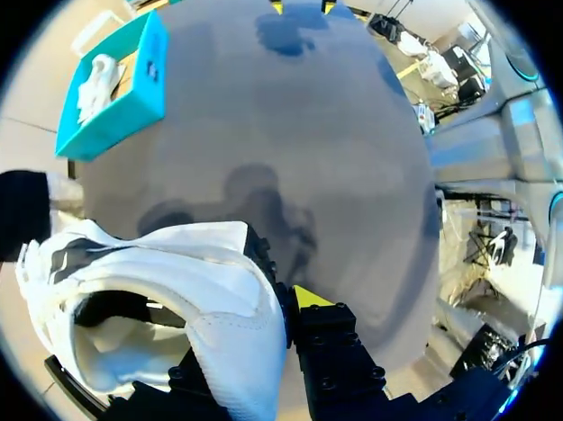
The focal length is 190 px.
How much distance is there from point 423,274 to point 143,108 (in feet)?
2.65

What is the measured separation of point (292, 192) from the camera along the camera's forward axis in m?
0.37

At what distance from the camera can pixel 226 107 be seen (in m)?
0.35

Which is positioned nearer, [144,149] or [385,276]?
[144,149]

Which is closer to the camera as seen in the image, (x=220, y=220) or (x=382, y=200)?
(x=220, y=220)

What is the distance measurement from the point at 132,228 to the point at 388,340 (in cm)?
77.5

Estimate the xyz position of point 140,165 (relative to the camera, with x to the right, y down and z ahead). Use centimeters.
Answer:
(-32.2, -10.4, 33.9)

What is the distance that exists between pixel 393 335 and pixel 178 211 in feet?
2.25

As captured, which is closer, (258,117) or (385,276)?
(258,117)

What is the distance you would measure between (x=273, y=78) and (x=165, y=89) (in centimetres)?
26.9

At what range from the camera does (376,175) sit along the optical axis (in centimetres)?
38.8

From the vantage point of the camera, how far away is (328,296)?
390 millimetres

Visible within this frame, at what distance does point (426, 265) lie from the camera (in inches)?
16.37

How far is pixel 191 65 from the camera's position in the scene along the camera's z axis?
1.111 ft

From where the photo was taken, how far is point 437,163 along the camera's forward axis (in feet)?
1.97

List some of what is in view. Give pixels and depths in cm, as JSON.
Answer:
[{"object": "shoe", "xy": [172, 300], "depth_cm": 5.6}]

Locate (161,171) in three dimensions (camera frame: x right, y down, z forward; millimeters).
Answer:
(-257, -86, 346)

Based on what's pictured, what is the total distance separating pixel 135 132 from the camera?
331 mm
